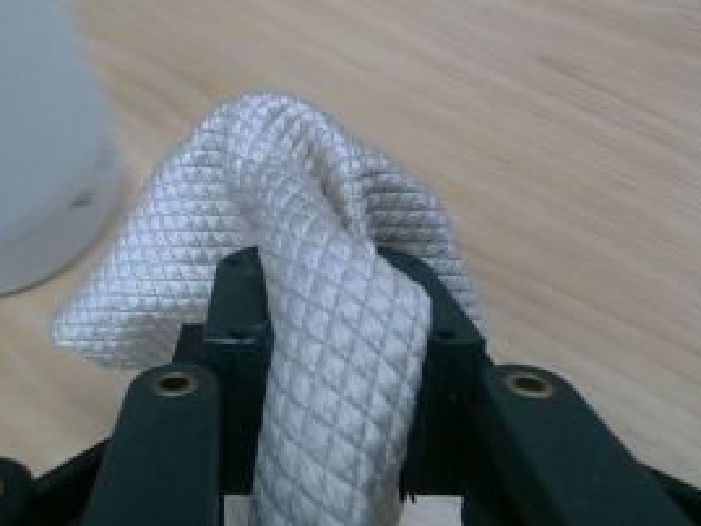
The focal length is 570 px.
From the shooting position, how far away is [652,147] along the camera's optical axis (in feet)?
0.701

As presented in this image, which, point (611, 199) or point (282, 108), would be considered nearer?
point (282, 108)

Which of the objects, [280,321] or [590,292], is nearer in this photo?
[280,321]

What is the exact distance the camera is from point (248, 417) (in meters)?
0.078

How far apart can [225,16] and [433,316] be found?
0.675ft

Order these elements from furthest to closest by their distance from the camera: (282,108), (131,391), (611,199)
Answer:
1. (611,199)
2. (282,108)
3. (131,391)

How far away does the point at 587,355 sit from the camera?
167 mm

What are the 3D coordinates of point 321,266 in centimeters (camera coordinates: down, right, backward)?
(0.1, -0.4, -7.8)

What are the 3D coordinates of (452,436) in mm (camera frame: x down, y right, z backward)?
(24, 13, -80)

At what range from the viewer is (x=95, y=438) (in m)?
0.140

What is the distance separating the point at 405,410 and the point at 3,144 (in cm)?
11.6

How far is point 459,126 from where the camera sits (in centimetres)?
21.3

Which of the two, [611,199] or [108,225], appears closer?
[108,225]

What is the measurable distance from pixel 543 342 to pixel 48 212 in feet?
0.473

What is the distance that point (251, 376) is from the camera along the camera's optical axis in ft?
0.252

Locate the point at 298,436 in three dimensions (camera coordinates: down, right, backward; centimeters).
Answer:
(2.1, -0.7, -6.9)

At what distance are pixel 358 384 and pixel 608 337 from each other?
4.81 inches

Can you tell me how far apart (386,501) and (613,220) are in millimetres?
153

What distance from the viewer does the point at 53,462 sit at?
0.445 feet

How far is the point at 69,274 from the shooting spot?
0.166 metres

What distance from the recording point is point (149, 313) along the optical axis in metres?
0.110

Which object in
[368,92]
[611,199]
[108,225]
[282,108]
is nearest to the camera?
[282,108]

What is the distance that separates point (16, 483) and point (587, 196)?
18.8 centimetres
